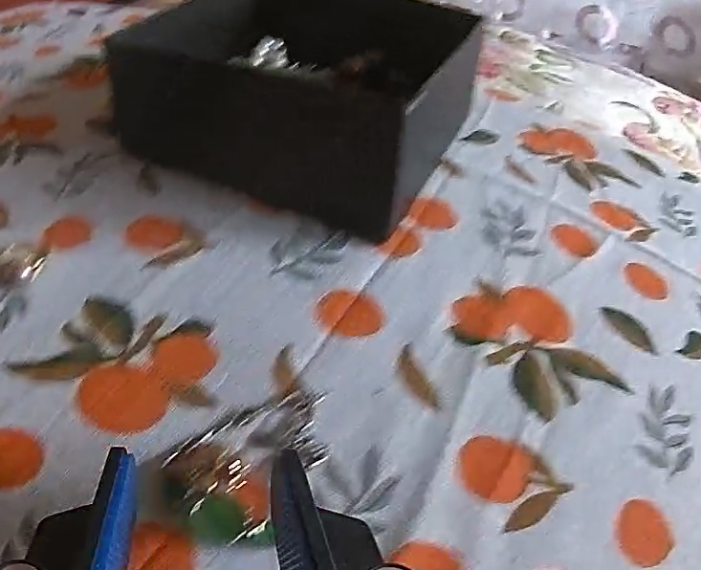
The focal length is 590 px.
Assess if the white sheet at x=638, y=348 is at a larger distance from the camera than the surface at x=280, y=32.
no
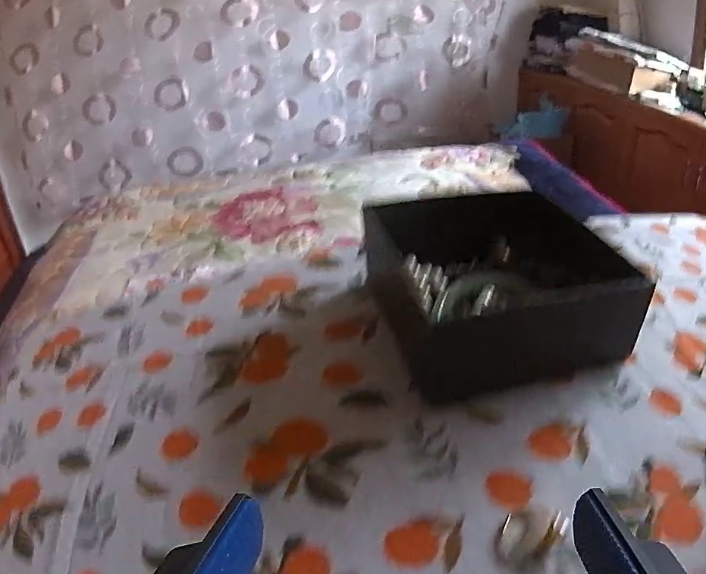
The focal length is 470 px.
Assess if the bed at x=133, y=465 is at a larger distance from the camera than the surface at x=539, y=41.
no
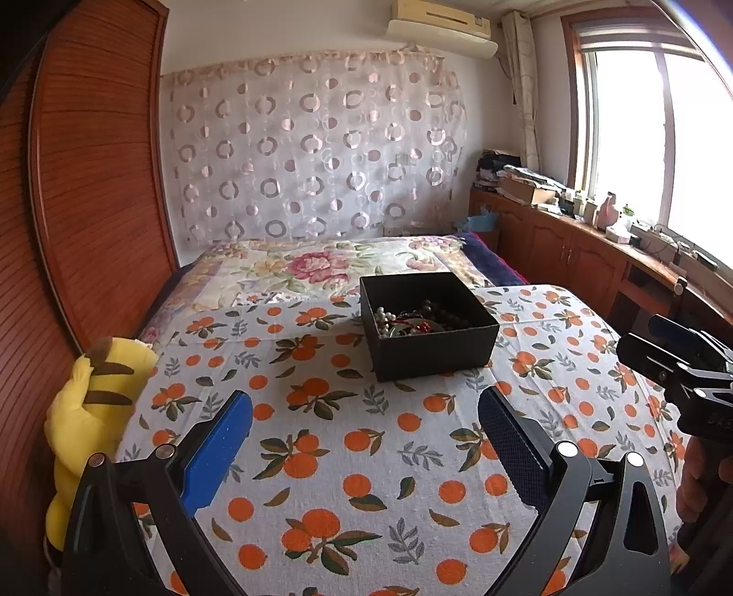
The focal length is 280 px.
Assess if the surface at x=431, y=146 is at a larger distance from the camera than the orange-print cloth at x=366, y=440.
yes
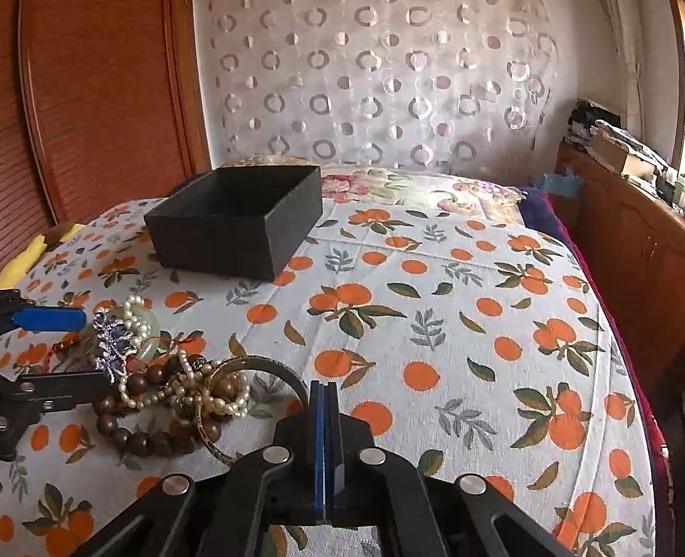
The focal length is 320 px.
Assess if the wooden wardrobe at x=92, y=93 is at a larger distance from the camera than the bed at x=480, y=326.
yes
